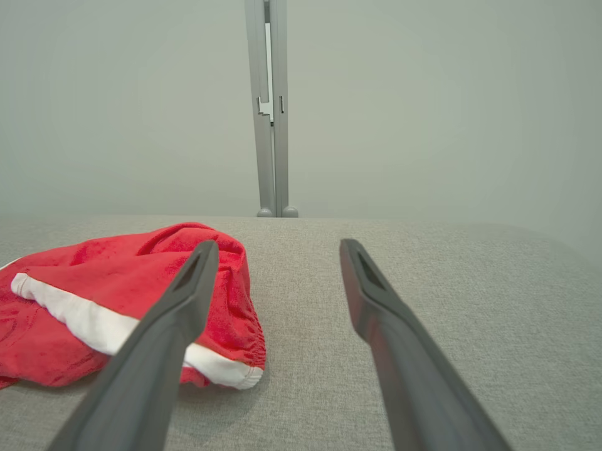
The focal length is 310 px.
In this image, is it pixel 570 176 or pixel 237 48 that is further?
pixel 570 176

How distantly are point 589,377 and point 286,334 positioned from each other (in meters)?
0.212

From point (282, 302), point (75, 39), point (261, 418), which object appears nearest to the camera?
point (261, 418)

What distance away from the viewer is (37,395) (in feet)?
0.603

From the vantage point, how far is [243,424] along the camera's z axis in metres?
0.182

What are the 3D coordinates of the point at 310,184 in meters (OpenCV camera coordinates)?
(0.019, -0.090, 0.681)

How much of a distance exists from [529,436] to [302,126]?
554mm

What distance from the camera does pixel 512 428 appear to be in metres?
0.193

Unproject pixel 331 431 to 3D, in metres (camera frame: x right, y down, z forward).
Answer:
(0.018, 0.121, 0.183)

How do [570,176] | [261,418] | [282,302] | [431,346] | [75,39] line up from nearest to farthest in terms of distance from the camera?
[431,346] → [261,418] → [282,302] → [75,39] → [570,176]

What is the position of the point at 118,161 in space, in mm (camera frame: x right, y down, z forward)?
(-398, -141, 635)

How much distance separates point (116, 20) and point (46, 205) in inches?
18.10

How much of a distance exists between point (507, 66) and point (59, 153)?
890mm

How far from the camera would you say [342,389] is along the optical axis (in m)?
0.204

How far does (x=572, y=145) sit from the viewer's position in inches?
24.42

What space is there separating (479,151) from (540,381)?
20.43 inches

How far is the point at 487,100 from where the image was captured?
0.585 m

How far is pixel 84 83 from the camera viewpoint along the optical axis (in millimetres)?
556

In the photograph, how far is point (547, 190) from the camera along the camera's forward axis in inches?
26.47

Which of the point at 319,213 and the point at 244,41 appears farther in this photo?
the point at 319,213

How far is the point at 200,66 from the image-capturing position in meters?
0.559

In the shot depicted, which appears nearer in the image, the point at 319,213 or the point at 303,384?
the point at 303,384

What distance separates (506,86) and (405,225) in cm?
36.9
